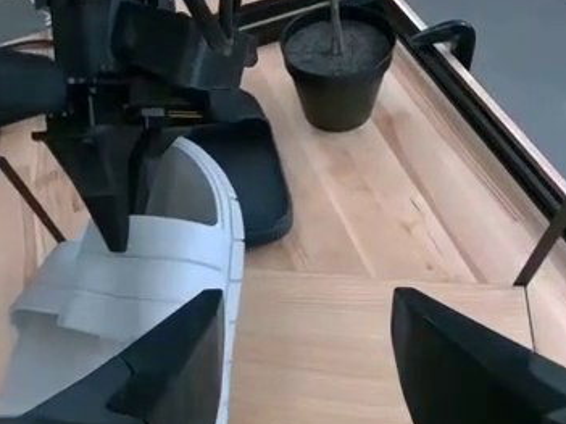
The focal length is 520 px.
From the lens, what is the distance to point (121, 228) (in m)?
0.295

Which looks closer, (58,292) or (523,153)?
(58,292)

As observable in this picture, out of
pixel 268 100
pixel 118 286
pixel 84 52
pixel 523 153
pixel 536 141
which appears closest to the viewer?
pixel 84 52

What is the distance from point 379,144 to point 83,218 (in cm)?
33.9

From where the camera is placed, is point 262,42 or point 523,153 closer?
point 523,153

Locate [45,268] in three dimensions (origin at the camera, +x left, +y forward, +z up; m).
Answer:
(0.191, 0.411, -0.045)

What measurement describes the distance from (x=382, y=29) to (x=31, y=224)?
43.9 cm

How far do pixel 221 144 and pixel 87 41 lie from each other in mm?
333

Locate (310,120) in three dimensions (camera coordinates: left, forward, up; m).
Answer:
(-0.031, 0.613, 0.107)

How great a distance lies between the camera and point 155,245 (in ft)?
0.983

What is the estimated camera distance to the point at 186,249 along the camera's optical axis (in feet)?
0.984

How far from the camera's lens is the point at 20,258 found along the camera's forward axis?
54.0cm

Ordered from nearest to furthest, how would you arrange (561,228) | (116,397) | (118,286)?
(116,397)
(118,286)
(561,228)

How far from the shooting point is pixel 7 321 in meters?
0.497

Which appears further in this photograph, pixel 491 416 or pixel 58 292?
pixel 58 292

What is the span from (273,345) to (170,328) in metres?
0.342

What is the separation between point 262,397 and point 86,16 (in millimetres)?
285

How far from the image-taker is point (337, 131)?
61.0 centimetres

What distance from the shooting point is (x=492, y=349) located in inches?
3.04

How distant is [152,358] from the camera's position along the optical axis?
0.071 m

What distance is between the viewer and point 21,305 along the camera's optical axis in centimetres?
38.7

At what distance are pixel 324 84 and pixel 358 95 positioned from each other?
4.4 cm

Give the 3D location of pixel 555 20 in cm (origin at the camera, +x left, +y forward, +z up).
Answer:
(-105.9, 207.5, 74.8)
